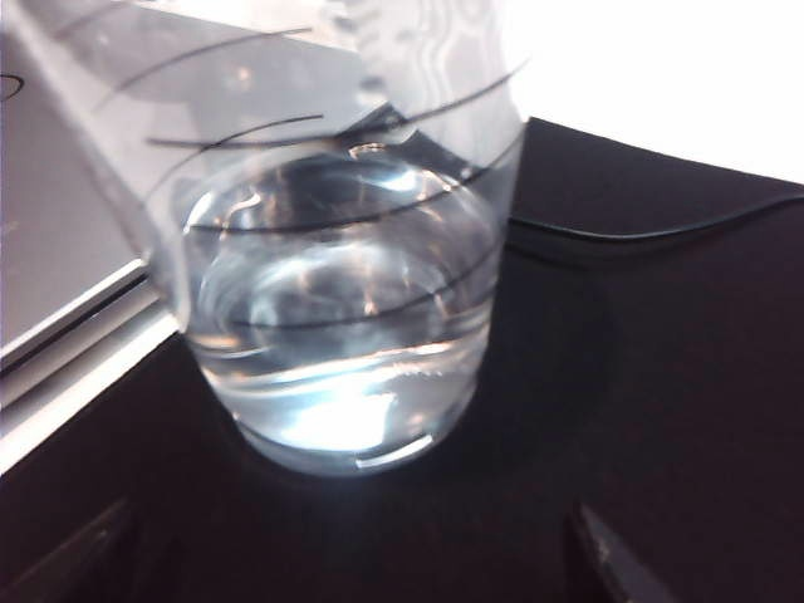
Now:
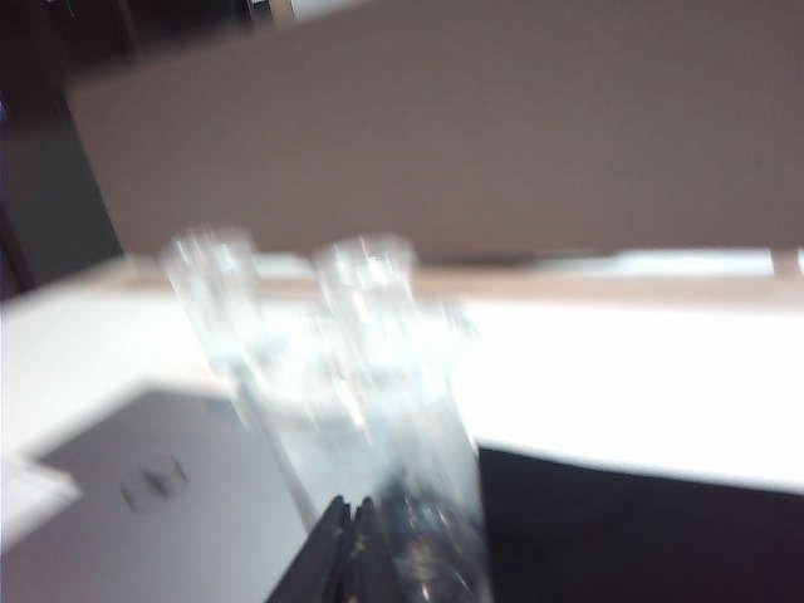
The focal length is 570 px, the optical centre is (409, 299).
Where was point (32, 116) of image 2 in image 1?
out of view
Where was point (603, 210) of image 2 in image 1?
out of view
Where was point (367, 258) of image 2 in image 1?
out of view
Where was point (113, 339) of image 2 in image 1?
out of view
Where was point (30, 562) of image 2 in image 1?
out of view
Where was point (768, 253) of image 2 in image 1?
out of view
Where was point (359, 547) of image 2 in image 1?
on the gripper
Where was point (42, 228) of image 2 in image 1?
out of view
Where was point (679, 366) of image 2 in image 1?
out of view
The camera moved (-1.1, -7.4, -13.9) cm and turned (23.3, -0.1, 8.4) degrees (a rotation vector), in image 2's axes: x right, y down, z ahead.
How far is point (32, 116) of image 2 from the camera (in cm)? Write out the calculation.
Match in image 1: out of view, so can't triangulate
Depth by eye ~ 261.1 cm
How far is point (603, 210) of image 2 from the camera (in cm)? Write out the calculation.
Match in image 1: out of view, so can't triangulate
Depth by eye ~ 64.2 cm
